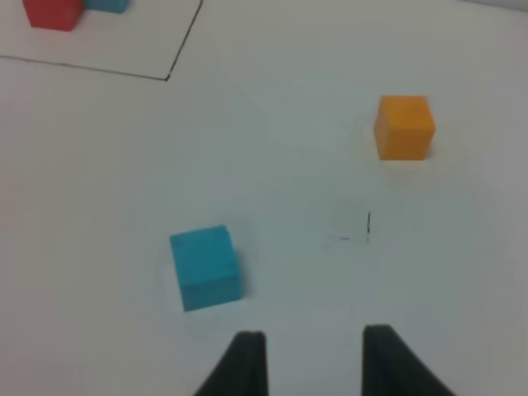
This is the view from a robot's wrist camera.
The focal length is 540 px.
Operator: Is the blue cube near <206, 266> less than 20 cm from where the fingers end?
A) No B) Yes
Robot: A) No
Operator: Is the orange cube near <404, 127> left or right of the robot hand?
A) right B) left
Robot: A) right
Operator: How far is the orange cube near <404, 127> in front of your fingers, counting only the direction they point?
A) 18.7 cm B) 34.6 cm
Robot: B) 34.6 cm
